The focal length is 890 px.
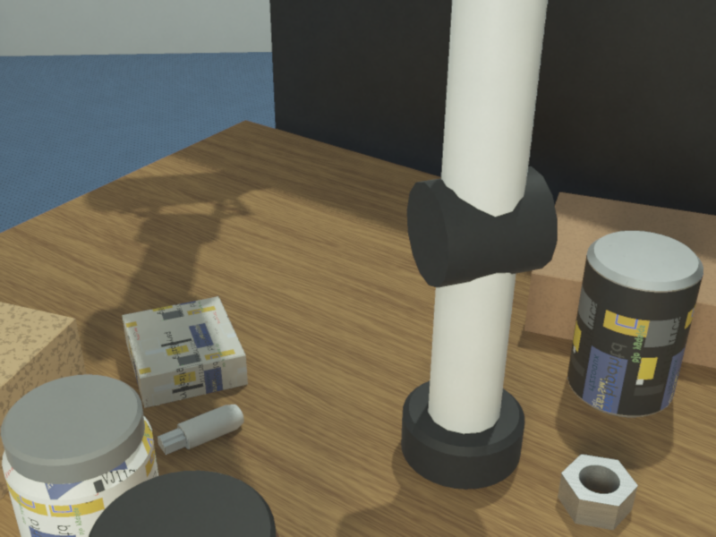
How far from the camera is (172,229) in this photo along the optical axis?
2.750ft

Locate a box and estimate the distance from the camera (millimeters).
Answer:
(183,351), 630 millimeters

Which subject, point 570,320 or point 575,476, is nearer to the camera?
point 575,476

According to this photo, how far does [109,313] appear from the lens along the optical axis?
0.718 metres

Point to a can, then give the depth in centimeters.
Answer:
(633, 322), 57.1 centimeters

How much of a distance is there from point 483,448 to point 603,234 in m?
0.260

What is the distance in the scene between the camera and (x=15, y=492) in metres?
0.408

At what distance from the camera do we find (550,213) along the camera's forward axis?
478 mm

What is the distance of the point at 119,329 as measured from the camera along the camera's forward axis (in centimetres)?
69.9

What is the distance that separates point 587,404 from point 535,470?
0.262ft

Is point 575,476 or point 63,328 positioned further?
point 63,328

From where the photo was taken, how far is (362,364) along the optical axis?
2.175ft

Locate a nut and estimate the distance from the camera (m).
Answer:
[600,480], 0.551 m

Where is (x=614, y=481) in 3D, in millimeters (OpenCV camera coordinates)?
(156, 129, 543)

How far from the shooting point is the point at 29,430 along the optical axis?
0.409 m

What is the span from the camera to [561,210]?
2.487 ft

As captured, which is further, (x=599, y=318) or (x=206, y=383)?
(x=206, y=383)

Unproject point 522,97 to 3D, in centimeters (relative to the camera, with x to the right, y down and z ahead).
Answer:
(8.1, -8.4, 43.9)

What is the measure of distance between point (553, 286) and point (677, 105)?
0.895 ft

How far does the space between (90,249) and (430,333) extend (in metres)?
0.324

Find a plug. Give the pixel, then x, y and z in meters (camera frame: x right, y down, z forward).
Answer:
(202, 429), at (-0.101, 0.105, 0.582)
